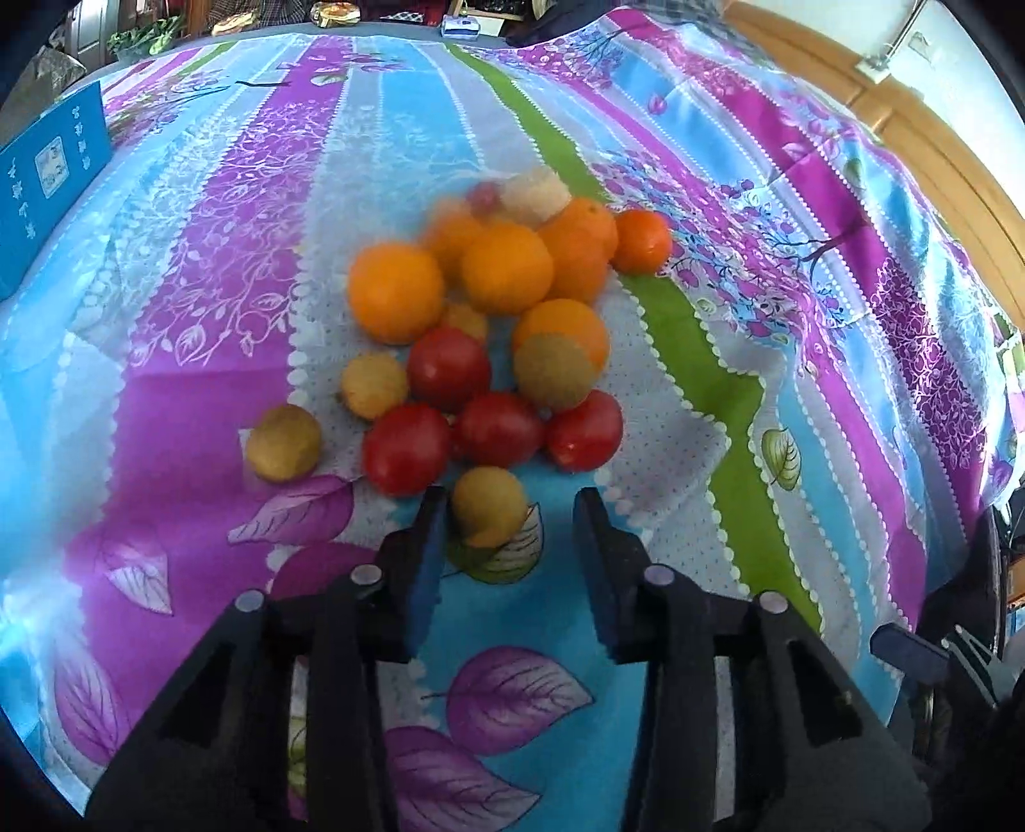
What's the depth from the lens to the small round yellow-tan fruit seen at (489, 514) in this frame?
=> 109 millimetres
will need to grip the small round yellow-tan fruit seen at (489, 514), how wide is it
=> 22 millimetres
